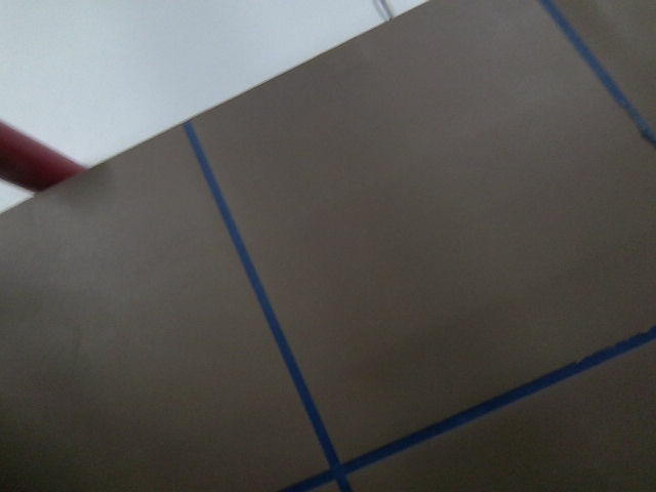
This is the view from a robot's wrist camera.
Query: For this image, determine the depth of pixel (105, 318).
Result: About 48.7 centimeters
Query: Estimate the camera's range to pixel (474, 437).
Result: About 41.3 centimeters
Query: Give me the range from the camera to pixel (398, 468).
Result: About 41.8 centimeters
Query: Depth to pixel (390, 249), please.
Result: About 45.7 centimeters
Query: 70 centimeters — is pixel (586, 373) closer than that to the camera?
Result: Yep
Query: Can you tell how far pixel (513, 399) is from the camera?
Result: About 41.5 centimeters
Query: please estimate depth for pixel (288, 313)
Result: About 46.0 centimeters
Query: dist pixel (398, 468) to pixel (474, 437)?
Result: About 7.2 centimeters
